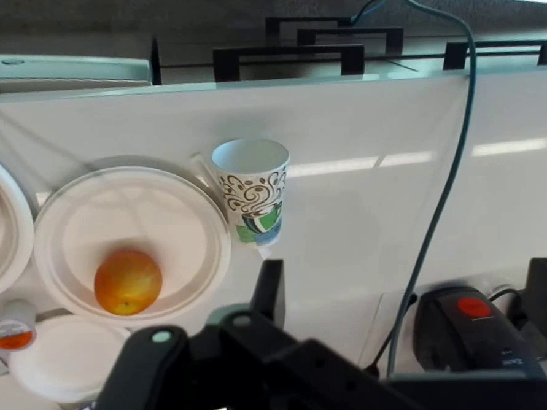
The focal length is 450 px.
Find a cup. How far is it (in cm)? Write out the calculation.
Position in the image: (250, 161)
Opposite edges: (240, 239), (252, 139)
Span in the image = √((252 − 240)² + (239 − 139)²) = 101 px
Physical span ≈ 12.1 cm
Depth = focal length × physical span / span in the image = 450 × 12.1 / 101 = 53.9 cm
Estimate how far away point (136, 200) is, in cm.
53.4
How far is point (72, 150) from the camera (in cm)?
49.4
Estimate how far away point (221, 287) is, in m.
0.632
